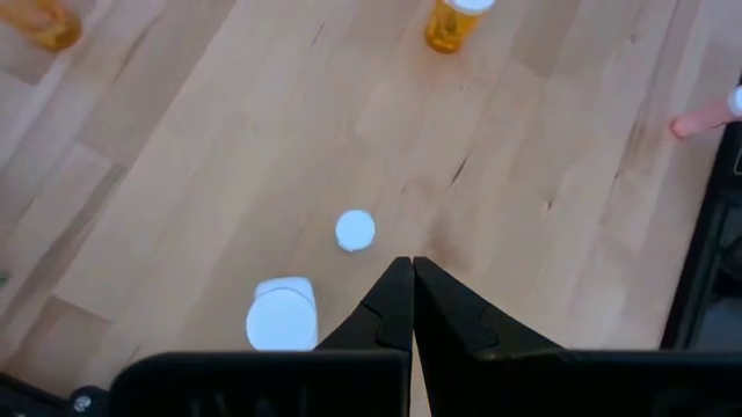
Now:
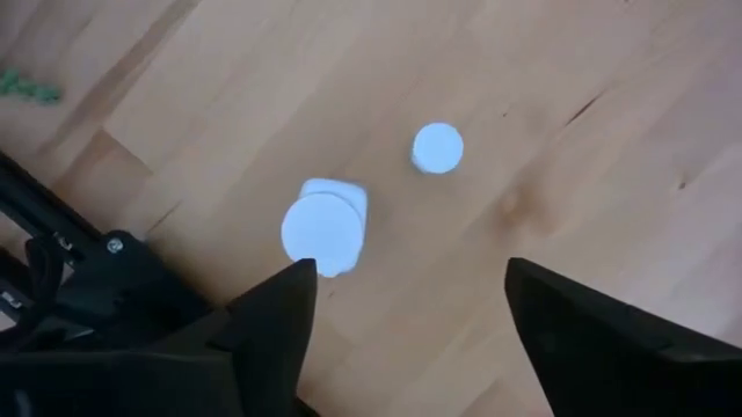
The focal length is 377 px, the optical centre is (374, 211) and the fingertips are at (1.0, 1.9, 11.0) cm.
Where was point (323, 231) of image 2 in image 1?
[281, 320]
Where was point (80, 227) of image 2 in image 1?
[41, 399]
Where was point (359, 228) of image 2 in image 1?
[311, 309]
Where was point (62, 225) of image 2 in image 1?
[19, 402]
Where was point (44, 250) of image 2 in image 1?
out of view
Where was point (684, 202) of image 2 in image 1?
[556, 216]
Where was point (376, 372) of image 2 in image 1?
out of view
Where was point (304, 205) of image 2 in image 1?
[260, 304]
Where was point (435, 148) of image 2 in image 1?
[354, 231]
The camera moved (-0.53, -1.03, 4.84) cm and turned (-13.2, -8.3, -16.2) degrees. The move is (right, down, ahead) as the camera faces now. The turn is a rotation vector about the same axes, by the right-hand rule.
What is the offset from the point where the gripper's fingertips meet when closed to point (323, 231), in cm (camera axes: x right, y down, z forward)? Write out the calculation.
Match in image 1: (281, 320)
Lens distortion: small
With the camera's turn undone = (281, 320) rotated by (13.2, 8.3, 16.2) degrees = (326, 209)
Disparity in y = 209 - 231 = -22 px
Pixels from centre = 209 - 211 = -2 px
Depth = (focal length · move down - pixels from centre · move ahead) / disparity = (377 · (-1.03) - (-2) · 4.84) / (-22) = (-388.31 - (-9.68)) / (-22) = -378.63 / (-22) = 17.2 cm
Right of the camera = (x - centre x) · depth / focal length = (323 - 374) · 17.2 / 377 = -2.3 cm
Down from the camera = (y - centre y) · depth / focal length = (231 - 211) · 17.2 / 377 = 0.9 cm
Offset = (right, down, depth) - fingertips = (-2.3, 0.9, 17.2) - (1.0, 1.9, 11.0) = (-3.3, -1.0, 6.2) cm
Would the fingertips close on that exact spot? no
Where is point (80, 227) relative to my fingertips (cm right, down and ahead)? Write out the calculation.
Match in image 1: (41, 399)
Lens distortion: small
With the camera's turn undone = (41, 399) rotated by (13.2, 8.3, 16.2) degrees = (120, 212)
Disparity in x = 120 - 80 = 40 px
Pixels from centre = 120 - 374 = -254 px
Depth = (focal length · move right - pixels from centre · move ahead) / disparity = (377 · (-0.53) - (-254) · 4.84) / 40 = (-199.81 - (-1229.36)) / 40 = 1029.55 / 40 = 25.7 cm
Right of the camera ≈ -20.3 cm
Down from the camera ≈ 1.1 cm
Offset = (right, down, depth) - fingertips = (-20.3, 1.1, 25.7) - (1.0, 1.9, 11.0) = (-21.3, -0.8, 14.7) cm
Would the fingertips close on that exact spot? no
